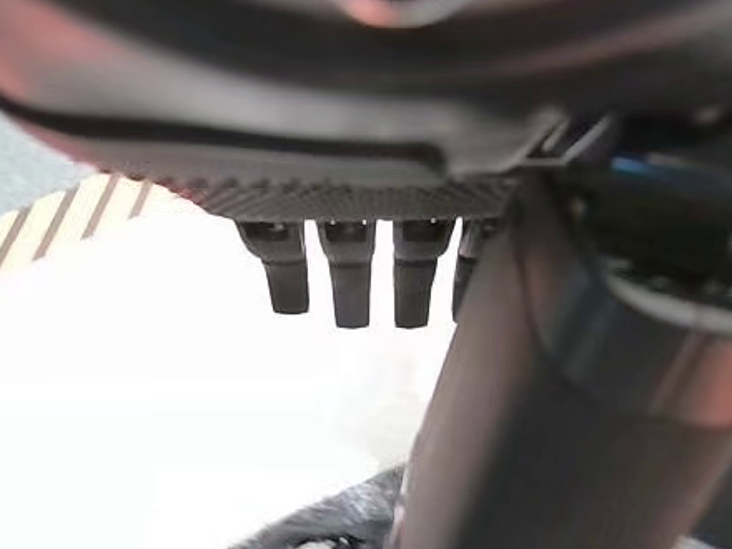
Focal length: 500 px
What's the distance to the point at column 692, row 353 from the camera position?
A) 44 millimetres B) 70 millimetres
A
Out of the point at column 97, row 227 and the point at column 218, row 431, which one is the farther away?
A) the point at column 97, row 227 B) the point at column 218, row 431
A
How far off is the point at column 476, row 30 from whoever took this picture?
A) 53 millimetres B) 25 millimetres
A
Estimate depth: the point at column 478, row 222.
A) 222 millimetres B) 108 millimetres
B
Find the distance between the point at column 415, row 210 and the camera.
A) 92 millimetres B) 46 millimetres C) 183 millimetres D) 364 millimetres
A
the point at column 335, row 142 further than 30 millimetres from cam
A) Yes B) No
A
